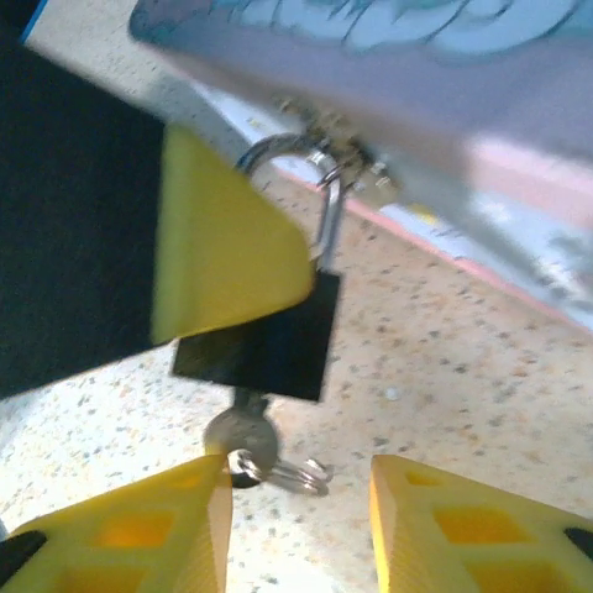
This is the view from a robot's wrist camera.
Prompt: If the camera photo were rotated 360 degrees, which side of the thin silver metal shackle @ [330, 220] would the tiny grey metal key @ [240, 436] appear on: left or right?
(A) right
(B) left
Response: B

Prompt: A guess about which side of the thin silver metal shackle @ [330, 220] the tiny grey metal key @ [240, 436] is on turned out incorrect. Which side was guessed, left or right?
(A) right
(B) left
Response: A

